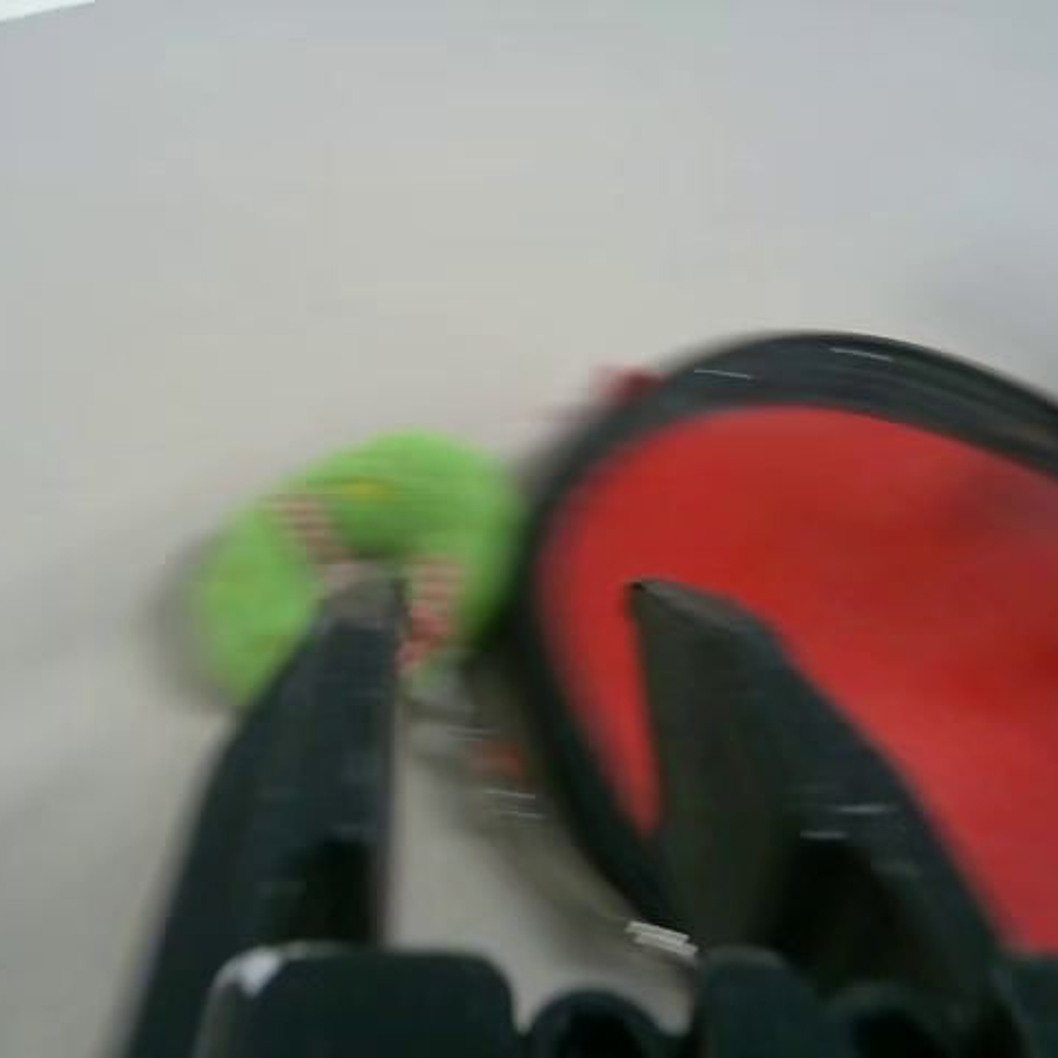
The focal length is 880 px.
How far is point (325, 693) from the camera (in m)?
0.07
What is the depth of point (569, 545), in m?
0.22
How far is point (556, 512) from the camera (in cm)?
22.0
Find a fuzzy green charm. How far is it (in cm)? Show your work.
Position in the image: (419, 505)
Edge pixels: (194, 637), (521, 506)
Apparent size = √((521 - 194)² + (637 - 506)²) = 352 px
Actual size ≈ 8.7 cm
Depth = focal length × actual size / apparent size = 880 × 8.7 / 352 = 21.7 cm
